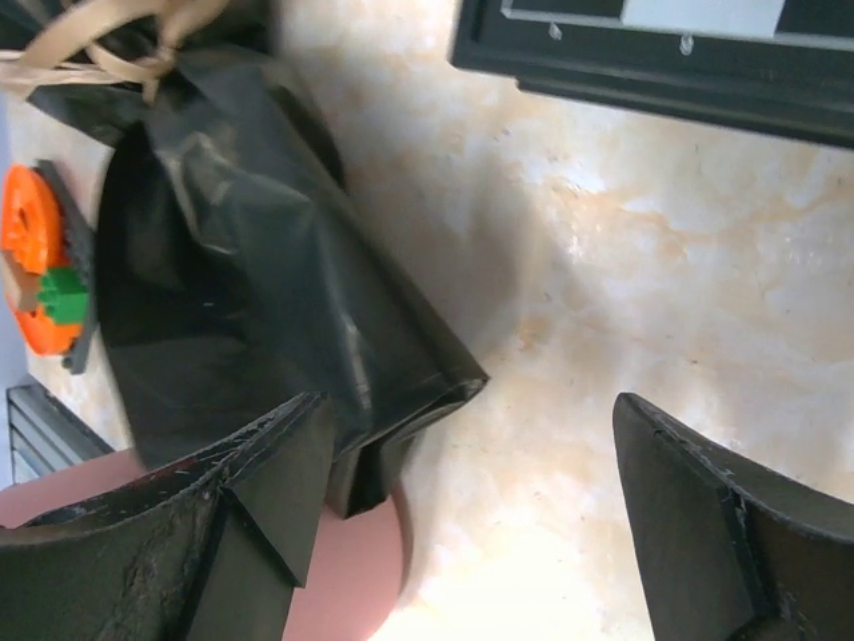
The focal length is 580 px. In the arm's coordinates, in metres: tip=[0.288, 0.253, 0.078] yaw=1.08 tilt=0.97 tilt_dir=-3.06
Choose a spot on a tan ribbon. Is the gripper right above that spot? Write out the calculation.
Tan ribbon: pixel (23, 70)
Going straight down, the gripper lands at: (586, 369)
Offset right in the picture ≈ -0.211 m
Offset up in the picture ≈ 0.114 m
Picture right, in the arm's axes = (cos(yaw), sin(yaw)) = (cos(1.08), sin(1.08)) = (0.471, 0.882)
Picture up, in the arm's axes = (-sin(yaw), cos(yaw)) = (-0.882, 0.471)
Move = offset right * picture right + offset up * picture up = -0.211 * (0.471, 0.882) + 0.114 * (-0.882, 0.471) = (-0.200, -0.132) m
Target = tip + move = (0.288, 0.253) + (-0.200, -0.132) = (0.088, 0.121) m
Distance to move = sqrt((-0.200)^2 + (-0.132)^2) = 0.240 m
Lined up (within 0.02 m)? 0.240 >= 0.02, so no
